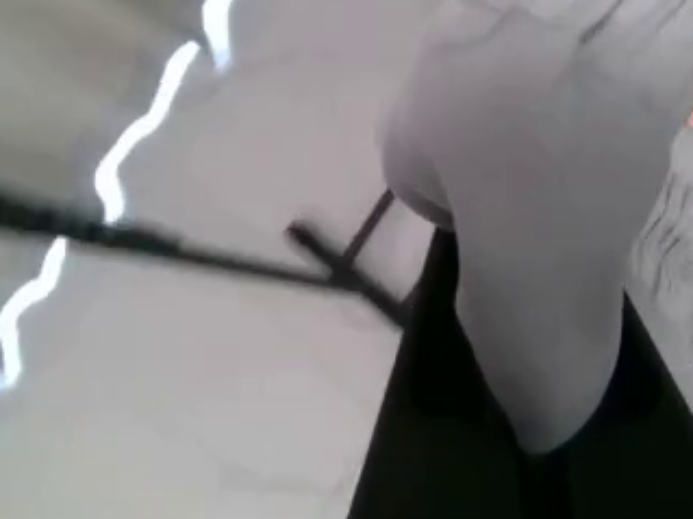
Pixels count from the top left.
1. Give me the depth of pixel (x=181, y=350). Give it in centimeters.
138.3
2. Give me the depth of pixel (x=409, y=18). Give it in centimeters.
125.2
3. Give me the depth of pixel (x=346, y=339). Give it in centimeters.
121.1
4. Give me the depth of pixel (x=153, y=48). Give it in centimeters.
142.7
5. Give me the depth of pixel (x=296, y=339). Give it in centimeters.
126.2
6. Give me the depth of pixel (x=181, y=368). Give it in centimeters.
137.6
